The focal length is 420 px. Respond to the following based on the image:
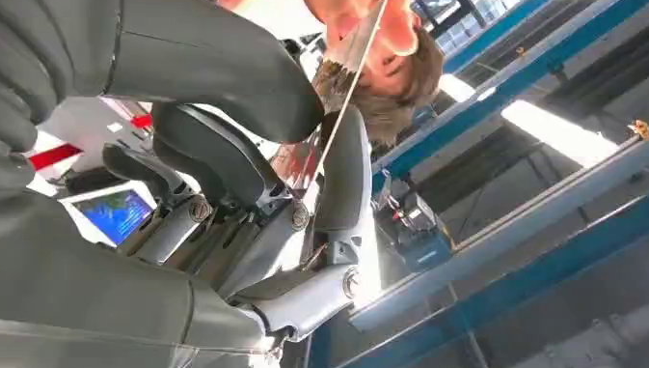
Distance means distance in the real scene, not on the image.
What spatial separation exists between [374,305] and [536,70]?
97.14 inches

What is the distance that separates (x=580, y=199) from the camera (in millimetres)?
2394

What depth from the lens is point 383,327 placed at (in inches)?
109.48

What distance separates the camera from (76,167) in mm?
1373

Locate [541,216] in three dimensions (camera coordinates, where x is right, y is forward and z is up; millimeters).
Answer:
(1276, 2440, -193)

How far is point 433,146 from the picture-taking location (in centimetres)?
381.9

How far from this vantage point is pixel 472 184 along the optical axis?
3.394 metres

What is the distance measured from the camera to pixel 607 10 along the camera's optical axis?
341.4 centimetres

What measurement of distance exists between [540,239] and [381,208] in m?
0.966

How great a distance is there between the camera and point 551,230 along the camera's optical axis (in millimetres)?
2461

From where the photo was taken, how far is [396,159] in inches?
150.85

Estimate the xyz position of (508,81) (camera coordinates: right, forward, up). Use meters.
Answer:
(1.578, 3.575, 0.876)

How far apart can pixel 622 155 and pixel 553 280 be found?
784 mm

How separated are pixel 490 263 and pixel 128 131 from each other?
85.23 inches

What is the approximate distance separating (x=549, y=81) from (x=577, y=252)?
1.911 meters

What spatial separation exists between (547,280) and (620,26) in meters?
2.527

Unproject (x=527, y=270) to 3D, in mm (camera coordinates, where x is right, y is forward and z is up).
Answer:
(1148, 2348, -493)

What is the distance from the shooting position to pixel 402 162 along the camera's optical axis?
3.854 m
